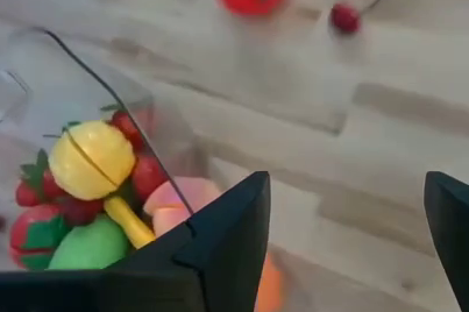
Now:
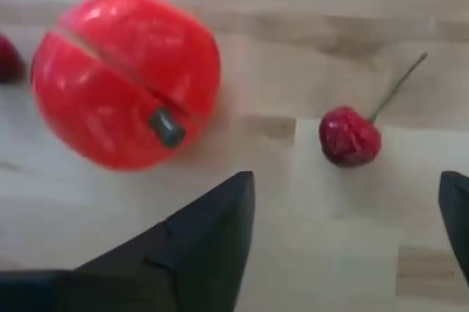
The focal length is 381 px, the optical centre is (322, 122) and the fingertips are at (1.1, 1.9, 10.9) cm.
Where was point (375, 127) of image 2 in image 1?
[360, 16]
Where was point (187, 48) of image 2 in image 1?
out of view
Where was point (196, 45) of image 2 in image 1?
out of view
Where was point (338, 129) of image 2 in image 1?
[339, 11]
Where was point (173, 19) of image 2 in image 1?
out of view
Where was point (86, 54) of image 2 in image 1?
out of view
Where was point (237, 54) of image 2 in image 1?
out of view
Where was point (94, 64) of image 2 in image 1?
out of view
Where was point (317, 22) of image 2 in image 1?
out of view
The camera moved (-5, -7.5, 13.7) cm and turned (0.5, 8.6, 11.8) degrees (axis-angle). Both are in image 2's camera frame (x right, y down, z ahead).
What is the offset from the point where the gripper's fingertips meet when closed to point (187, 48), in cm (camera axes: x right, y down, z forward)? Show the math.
Match in image 1: out of view, so can't triangulate
Estimated depth: about 12.2 cm
Right of the camera = (x - centre x) * depth / focal length = (187 - 322) * 12.2 / 381 = -4.3 cm
Down from the camera = (y - centre y) * depth / focal length = (48 - 122) * 12.2 / 381 = -2.4 cm
From the fingertips = (right, down, depth) - fingertips = (-4.3, -2.4, 12.2) - (1.1, 1.9, 10.9) = (-5.4, -4.3, 1.3) cm
Would closing now pinch that exact spot? no
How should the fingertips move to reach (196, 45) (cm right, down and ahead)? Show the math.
Match in image 1: out of view, so can't triangulate
Estimated depth: about 12.4 cm
Right of the camera = (x - centre x) * depth / focal length = (196 - 322) * 12.4 / 381 = -4.1 cm
Down from the camera = (y - centre y) * depth / focal length = (45 - 122) * 12.4 / 381 = -2.5 cm
From the fingertips = (right, down, depth) - fingertips = (-4.1, -2.5, 12.4) - (1.1, 1.9, 10.9) = (-5.2, -4.4, 1.5) cm
Would closing now pinch that exact spot? no
